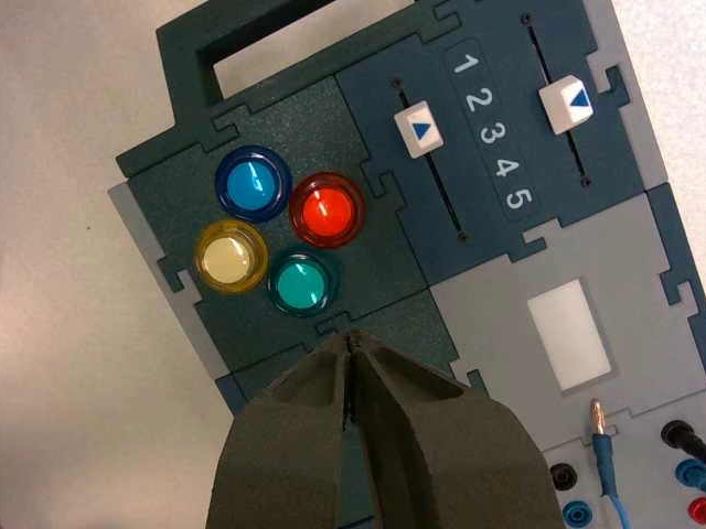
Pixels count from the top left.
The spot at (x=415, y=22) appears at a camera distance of 18.7 centimetres.
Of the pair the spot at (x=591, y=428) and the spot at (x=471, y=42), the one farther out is the spot at (x=591, y=428).
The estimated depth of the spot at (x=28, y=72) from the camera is 26.3 centimetres.
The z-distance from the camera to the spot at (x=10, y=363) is 30.0 centimetres.
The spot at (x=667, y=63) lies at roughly 27.9 centimetres from the camera.
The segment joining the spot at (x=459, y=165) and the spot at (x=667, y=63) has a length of 17.2 centimetres.
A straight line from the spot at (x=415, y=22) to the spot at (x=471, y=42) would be 2.4 centimetres long.
